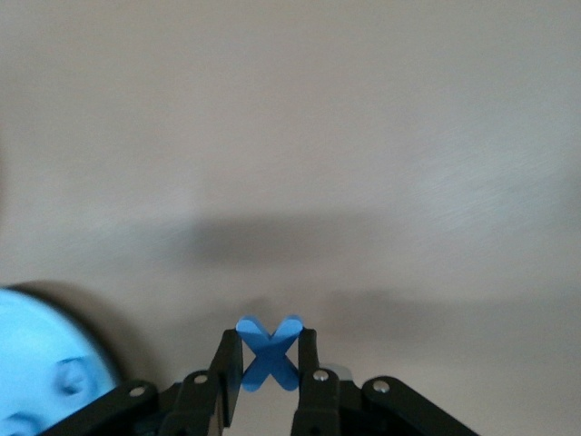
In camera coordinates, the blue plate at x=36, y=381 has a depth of 9 inches.
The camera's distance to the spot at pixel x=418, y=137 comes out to 8 inches.
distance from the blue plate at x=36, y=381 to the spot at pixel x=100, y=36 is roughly 9 inches
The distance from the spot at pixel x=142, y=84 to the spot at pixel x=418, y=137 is 7 inches.
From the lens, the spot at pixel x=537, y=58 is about 8 inches away.
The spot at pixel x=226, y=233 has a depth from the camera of 9 inches.
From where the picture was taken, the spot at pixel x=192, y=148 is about 9 inches away.
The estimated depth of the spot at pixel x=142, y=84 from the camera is 9 inches.
